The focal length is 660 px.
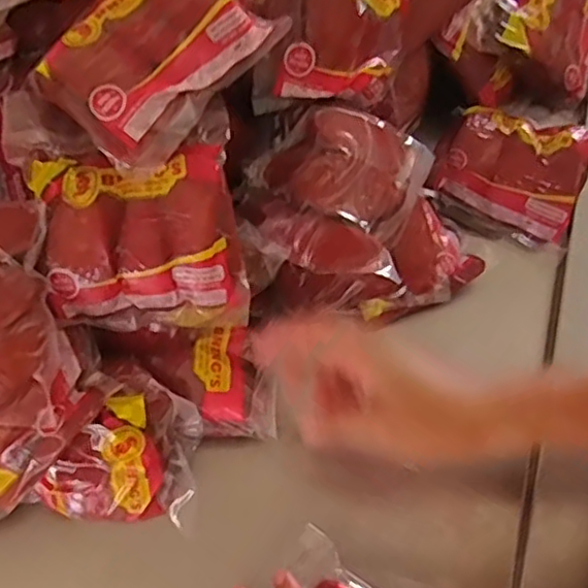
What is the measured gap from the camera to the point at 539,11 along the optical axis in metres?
0.60

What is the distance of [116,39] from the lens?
1.309 ft

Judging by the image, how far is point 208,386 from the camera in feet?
1.52

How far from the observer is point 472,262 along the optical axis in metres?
0.54

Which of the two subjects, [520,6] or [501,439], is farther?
[520,6]

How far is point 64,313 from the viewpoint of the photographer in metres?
0.43

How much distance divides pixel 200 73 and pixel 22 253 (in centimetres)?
15.2

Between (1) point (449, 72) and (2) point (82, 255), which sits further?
(1) point (449, 72)

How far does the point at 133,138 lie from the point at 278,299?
0.574 ft

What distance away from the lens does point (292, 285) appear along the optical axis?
20.05 inches

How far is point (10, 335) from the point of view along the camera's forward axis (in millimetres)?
399

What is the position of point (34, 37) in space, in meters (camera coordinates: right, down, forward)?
(-0.186, -0.184, 0.481)

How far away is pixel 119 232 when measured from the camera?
1.336 ft

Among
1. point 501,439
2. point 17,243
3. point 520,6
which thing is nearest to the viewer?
point 501,439

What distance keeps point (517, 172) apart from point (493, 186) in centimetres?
2.4

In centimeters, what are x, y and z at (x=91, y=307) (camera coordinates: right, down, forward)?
(-13.1, 0.9, 42.9)

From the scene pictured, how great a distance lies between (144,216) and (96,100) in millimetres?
71

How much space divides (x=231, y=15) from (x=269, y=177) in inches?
4.41

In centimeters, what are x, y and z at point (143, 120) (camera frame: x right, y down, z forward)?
(-8.6, -10.0, 38.3)

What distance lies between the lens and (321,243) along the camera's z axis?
46.5 cm

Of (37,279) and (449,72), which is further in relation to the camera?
(449,72)

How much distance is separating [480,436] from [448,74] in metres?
0.41

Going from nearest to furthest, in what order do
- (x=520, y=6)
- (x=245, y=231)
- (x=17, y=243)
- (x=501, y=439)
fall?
(x=501, y=439) → (x=17, y=243) → (x=245, y=231) → (x=520, y=6)
